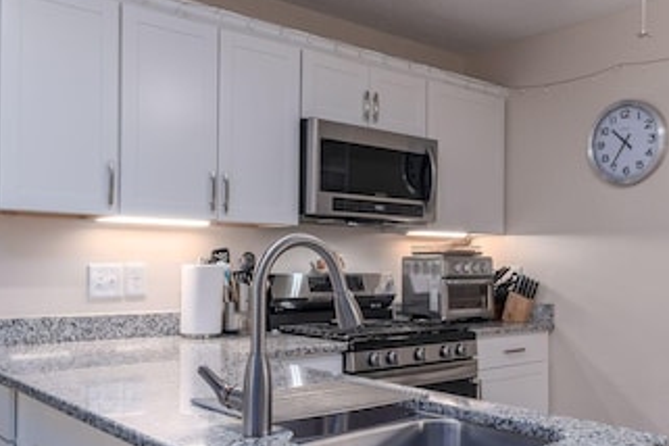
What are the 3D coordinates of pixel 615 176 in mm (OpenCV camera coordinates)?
(1357, -223, 3304)

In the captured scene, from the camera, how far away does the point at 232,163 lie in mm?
2826

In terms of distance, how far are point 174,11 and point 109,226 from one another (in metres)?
0.85

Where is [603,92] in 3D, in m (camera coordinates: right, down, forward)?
(1.32, -0.64, 3.40)

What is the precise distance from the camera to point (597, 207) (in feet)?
11.1

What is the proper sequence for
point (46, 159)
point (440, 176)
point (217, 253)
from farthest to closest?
point (440, 176) → point (217, 253) → point (46, 159)

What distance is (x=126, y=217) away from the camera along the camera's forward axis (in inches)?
102

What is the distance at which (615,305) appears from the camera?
3.28 m

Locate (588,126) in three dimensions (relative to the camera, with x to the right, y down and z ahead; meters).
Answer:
(1.27, -0.48, 3.45)

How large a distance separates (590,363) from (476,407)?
2.23 m

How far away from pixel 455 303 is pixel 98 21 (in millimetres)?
1906

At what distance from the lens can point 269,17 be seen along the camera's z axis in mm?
3357

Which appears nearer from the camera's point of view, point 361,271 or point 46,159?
point 46,159

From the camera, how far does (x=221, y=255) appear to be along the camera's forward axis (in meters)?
2.99

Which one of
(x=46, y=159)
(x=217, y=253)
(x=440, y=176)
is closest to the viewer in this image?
(x=46, y=159)

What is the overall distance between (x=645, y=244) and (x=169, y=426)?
2.60 meters

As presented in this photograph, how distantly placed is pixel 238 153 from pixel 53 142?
2.27ft

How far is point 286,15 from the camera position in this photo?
3419mm

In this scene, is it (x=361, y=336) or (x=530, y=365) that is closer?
(x=361, y=336)

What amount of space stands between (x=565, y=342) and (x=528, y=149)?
3.45ft

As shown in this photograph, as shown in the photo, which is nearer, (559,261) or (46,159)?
(46,159)

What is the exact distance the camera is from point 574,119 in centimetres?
352

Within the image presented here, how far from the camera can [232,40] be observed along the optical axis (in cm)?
283
